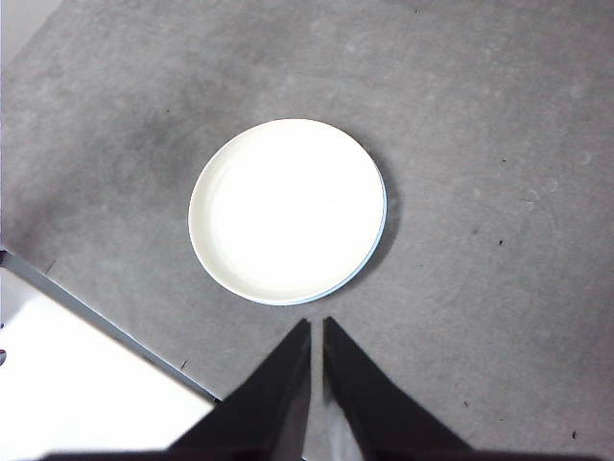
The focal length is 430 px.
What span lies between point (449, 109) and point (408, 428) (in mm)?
459

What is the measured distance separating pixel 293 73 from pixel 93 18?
1.244 ft

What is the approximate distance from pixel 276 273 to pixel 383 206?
126 mm

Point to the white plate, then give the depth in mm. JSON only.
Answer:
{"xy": [286, 210], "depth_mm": 467}

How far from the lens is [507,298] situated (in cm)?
38.9

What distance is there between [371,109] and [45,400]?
0.476 m

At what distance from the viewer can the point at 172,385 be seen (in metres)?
0.433

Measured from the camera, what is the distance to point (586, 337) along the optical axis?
363mm

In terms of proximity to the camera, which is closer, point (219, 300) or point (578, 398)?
point (578, 398)

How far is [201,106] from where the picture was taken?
56.5 cm

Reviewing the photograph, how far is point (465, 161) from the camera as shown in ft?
1.472

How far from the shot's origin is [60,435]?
0.439 m

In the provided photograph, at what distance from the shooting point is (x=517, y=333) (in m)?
0.376

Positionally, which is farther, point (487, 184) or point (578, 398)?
point (487, 184)

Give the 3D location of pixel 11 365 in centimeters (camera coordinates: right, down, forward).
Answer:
(-34.0, 15.3, 48.4)

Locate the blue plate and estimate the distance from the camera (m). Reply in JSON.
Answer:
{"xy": [377, 231], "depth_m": 0.419}

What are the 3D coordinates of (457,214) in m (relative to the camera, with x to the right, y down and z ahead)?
(0.141, -0.014, 0.428)

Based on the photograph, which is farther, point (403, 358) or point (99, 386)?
point (99, 386)

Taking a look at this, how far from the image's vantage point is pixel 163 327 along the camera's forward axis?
45.8cm
